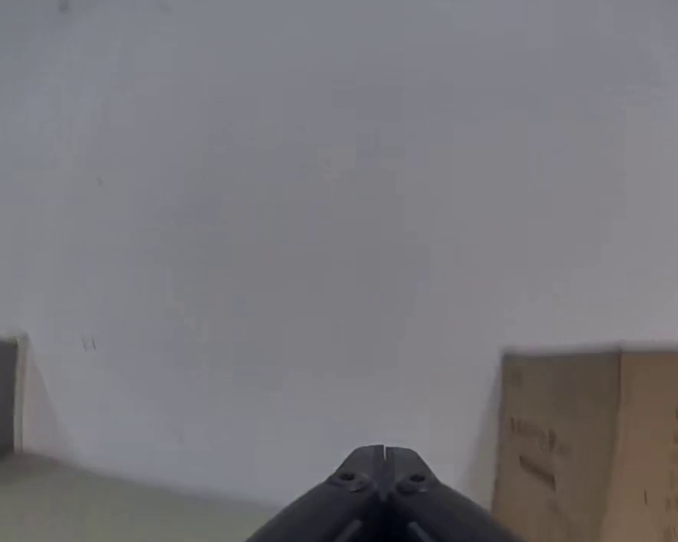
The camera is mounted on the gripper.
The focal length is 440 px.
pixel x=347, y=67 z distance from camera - 4.6 ft
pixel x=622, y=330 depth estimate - 4.0 ft
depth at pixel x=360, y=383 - 3.9 ft
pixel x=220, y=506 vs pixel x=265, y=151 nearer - pixel x=220, y=506
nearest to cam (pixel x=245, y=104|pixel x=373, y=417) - pixel x=373, y=417
